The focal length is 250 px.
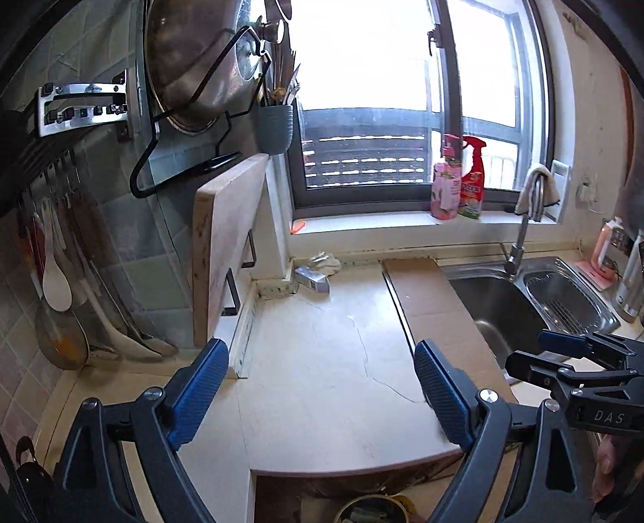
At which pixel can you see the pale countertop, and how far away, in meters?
(319, 386), 0.421 meters

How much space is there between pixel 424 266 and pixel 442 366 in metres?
0.674

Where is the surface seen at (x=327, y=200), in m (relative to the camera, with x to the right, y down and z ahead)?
(0.018, -0.198, 0.811)

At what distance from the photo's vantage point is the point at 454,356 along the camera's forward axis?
42.7 centimetres

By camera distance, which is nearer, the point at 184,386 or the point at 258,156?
the point at 184,386

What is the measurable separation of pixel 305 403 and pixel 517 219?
35.81 inches

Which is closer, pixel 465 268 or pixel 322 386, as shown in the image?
pixel 322 386

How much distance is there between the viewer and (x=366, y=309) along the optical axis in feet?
1.943

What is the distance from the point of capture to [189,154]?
34.3 cm

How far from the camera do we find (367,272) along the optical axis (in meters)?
0.725

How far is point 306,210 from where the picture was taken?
31.31 inches

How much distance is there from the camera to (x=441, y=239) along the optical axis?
0.726 meters

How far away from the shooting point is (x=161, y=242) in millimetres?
300

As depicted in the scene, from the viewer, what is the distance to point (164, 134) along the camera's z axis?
26.1 cm

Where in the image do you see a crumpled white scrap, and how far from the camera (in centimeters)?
[328, 261], 70.6 centimeters

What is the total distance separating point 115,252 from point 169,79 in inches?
10.30

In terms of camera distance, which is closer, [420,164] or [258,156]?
[258,156]

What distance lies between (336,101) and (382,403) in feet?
2.603

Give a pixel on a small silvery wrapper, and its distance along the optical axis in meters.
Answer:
[313, 280], 0.647 meters

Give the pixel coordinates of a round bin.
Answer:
(371,516)

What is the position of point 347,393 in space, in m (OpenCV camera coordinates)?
(0.046, 0.233, 0.403)
